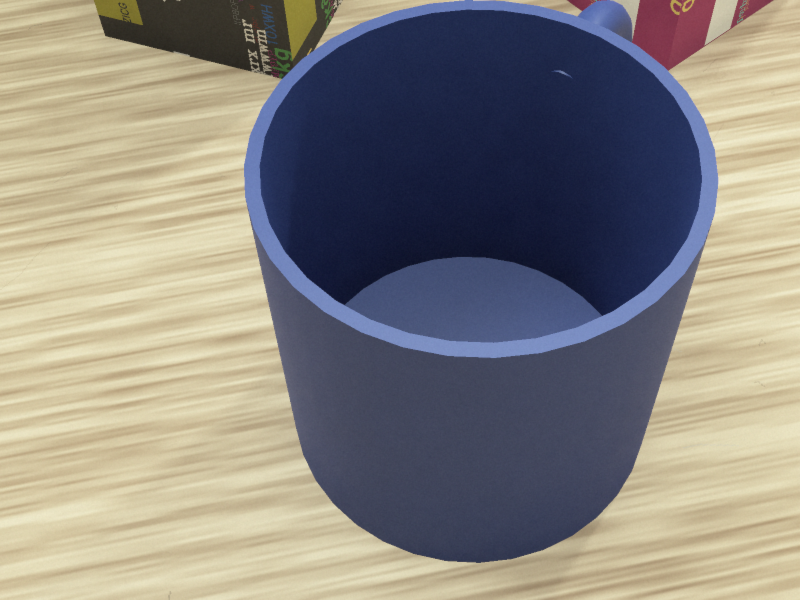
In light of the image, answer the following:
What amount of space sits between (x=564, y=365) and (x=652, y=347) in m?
0.025

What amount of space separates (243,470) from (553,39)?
0.416ft

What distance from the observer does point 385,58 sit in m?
0.242

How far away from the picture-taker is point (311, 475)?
0.906ft

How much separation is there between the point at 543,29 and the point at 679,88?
33 millimetres

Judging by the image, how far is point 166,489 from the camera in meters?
0.275

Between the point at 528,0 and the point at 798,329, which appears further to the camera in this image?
the point at 528,0

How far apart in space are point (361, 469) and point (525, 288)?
0.277 feet

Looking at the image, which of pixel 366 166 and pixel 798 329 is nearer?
pixel 366 166

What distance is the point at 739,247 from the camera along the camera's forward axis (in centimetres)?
31.2

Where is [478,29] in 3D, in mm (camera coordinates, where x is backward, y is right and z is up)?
(-241, 17, 58)

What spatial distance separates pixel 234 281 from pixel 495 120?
91mm

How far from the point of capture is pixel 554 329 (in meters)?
0.293

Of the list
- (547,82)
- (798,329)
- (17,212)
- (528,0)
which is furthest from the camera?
(528,0)

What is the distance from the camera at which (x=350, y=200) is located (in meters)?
0.271

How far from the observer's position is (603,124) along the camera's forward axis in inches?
9.75

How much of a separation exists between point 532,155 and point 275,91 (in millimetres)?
73

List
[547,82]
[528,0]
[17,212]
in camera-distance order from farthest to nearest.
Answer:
[528,0]
[17,212]
[547,82]

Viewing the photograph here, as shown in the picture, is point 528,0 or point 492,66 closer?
point 492,66

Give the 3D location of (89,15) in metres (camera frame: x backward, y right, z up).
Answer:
(-0.375, -0.103, 0.095)

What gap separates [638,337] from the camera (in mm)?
200

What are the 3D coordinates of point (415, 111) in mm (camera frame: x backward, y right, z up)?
(-259, 4, 43)

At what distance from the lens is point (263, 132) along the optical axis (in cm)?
21.8
